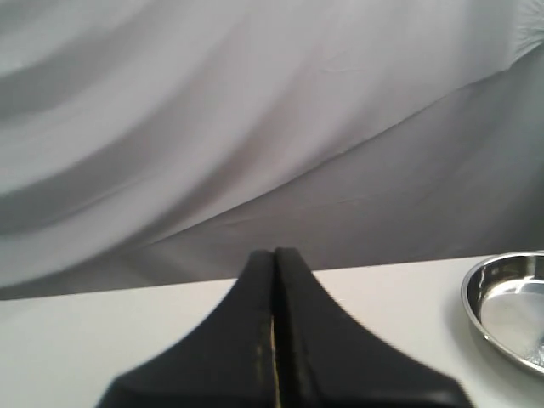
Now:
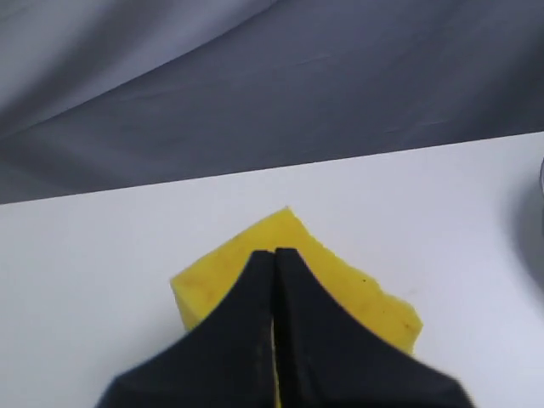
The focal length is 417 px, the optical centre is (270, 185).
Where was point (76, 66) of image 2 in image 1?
[187, 205]
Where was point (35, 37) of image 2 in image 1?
[165, 188]
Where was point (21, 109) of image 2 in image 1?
[148, 233]
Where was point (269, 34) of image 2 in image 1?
[319, 180]
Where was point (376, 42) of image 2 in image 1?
[403, 184]
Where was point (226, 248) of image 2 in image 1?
hidden
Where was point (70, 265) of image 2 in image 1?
[189, 324]
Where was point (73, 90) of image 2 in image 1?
[183, 221]
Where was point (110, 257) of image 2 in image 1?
hidden
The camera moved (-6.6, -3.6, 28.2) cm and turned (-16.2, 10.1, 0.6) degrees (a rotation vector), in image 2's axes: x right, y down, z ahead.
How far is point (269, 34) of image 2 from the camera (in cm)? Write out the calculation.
Match in image 1: (319, 180)
Lens distortion: small
Corrected for the turn = (319, 180) rotated by (16.2, -10.1, -0.6) degrees = (245, 58)
Parallax in x = 245 - 269 = -24 px
Pixels from centre = 245 - 270 = -25 px
Depth = (focal length * move right - pixels from centre * move ahead) / parallax = (417 * (-6.6) - (-25) * 28.2) / (-24) = (-2752.2 - (-705)) / (-24) = -2047.2 / (-24) = 85.3 cm
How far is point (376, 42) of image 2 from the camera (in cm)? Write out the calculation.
Match in image 1: (403, 184)
Lens distortion: small
Corrected for the turn = (403, 184) rotated by (16.2, -10.1, -0.6) degrees = (328, 64)
Parallax in x = 328 - 376 = -48 px
Pixels from centre = 328 - 270 = 58 px
Depth = (focal length * move right - pixels from centre * move ahead) / parallax = (417 * (-6.6) - 58 * 28.2) / (-48) = (-2752.2 - 1635.6) / (-48) = -4387.8 / (-48) = 91.4 cm
